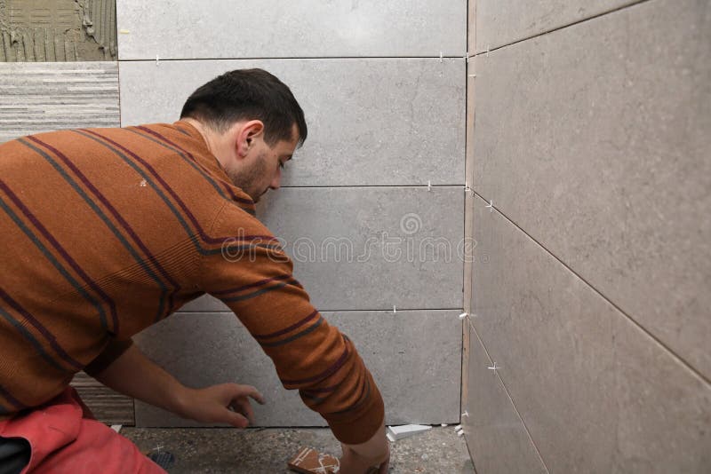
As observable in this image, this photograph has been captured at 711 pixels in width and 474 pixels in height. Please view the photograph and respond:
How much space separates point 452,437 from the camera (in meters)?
1.95

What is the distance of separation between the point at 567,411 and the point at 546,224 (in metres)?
0.31

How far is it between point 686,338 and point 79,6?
1757 mm

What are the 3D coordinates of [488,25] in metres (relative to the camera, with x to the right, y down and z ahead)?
(0.32, -0.51, 1.53)

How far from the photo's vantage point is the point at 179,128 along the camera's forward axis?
4.14 ft

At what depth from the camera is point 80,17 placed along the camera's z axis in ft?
5.85

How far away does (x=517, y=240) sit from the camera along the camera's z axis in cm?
129

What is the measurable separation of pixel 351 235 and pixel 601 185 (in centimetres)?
107

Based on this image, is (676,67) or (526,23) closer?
(676,67)

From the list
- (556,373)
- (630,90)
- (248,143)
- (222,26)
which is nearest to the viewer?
(630,90)

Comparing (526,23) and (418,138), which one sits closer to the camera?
(526,23)

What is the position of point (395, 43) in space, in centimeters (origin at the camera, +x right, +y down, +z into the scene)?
(11, -54, 177)

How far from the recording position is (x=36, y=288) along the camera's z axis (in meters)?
1.05

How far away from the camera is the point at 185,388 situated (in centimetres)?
161

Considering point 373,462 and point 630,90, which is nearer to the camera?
point 630,90

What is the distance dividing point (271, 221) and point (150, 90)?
1.66ft

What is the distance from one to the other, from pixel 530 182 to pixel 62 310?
864mm

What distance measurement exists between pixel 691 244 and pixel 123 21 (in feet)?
5.32

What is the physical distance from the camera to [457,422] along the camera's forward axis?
2.00 meters

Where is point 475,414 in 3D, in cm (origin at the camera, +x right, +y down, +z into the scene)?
(34, 51, 179)

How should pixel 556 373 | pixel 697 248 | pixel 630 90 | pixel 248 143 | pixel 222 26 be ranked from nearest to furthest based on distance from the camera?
pixel 697 248 < pixel 630 90 < pixel 556 373 < pixel 248 143 < pixel 222 26

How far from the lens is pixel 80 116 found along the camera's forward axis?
1826 millimetres

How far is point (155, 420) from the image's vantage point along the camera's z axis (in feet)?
6.54
